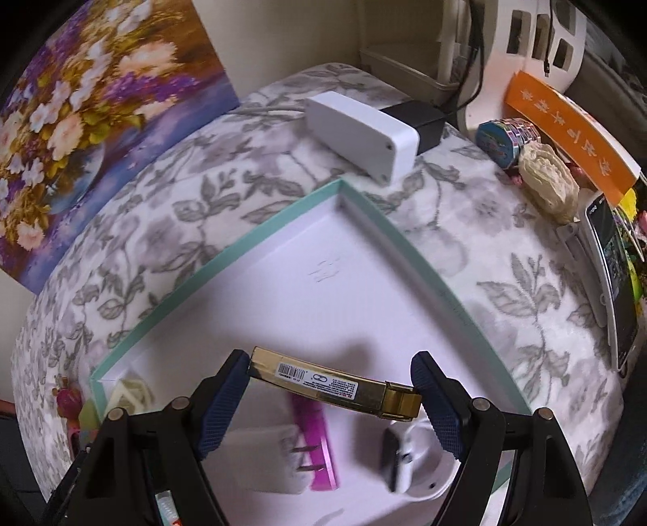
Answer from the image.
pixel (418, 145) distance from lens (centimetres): 18.9
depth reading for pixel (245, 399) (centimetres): 15.1
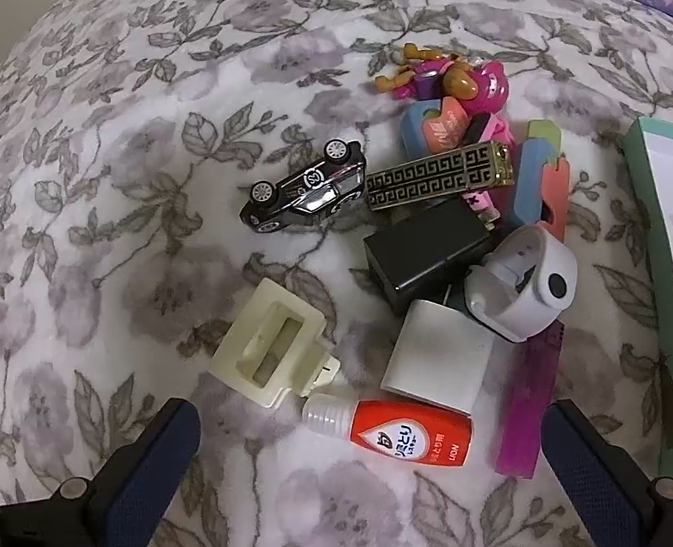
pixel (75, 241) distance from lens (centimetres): 24.4
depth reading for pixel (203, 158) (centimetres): 25.4
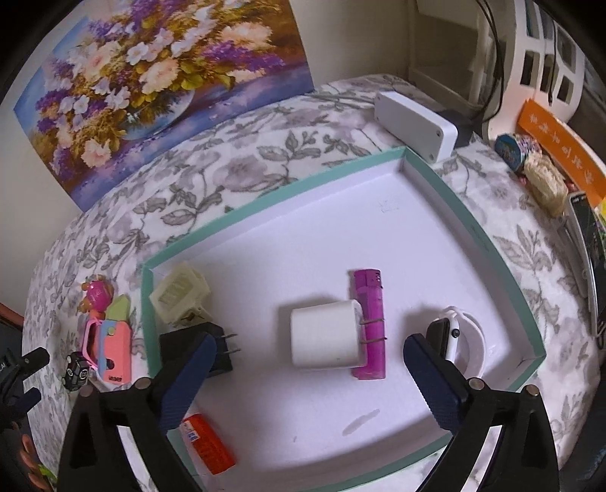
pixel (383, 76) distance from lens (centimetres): 33.8
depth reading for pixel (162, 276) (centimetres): 21.3
